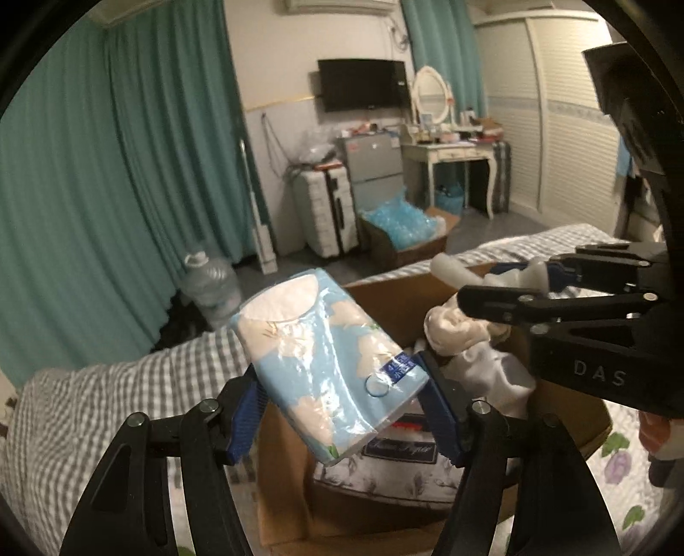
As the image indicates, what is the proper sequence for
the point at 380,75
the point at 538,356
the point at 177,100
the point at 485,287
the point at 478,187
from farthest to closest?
the point at 478,187 > the point at 380,75 > the point at 177,100 > the point at 485,287 > the point at 538,356

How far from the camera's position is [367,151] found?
1456mm

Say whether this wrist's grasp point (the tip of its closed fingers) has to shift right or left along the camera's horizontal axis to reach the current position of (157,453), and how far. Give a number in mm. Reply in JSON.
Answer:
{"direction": "left", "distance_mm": 56}

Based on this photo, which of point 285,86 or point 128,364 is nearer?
point 128,364

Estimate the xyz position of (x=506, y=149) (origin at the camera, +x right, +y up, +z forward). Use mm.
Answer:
(1425, 1180, 1699)

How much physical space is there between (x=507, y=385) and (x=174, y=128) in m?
2.026

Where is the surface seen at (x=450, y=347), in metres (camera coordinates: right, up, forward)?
(0.083, -0.045, 0.183)

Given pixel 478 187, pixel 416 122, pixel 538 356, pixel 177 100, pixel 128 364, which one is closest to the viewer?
pixel 538 356

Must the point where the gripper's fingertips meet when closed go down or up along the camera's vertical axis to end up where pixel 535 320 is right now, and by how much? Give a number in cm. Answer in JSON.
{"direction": "up", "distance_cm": 2.2}

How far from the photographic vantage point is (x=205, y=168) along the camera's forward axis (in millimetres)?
1513

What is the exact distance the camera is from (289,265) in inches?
73.15

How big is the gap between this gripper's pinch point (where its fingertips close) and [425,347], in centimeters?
9.9

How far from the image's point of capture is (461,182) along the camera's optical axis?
2.059 meters

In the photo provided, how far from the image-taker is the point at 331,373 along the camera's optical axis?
0.086 meters

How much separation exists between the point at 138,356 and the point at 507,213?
9.726 feet

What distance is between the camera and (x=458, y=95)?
5.501 feet

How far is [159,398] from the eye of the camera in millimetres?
256

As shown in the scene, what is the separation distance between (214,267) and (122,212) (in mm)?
752

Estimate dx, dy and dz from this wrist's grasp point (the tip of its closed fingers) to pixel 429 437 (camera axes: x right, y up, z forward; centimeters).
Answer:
(5.8, -6.1, 1.3)

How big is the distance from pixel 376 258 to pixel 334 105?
112.0 cm

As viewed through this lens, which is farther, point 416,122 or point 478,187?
point 478,187

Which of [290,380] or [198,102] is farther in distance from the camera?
[198,102]

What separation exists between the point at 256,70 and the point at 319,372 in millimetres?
1979

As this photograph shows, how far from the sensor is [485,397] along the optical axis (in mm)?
169

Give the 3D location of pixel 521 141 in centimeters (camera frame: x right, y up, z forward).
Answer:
(163.0, 131.5, 167.8)

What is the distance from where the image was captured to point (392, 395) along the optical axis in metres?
0.083

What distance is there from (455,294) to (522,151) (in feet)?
8.173
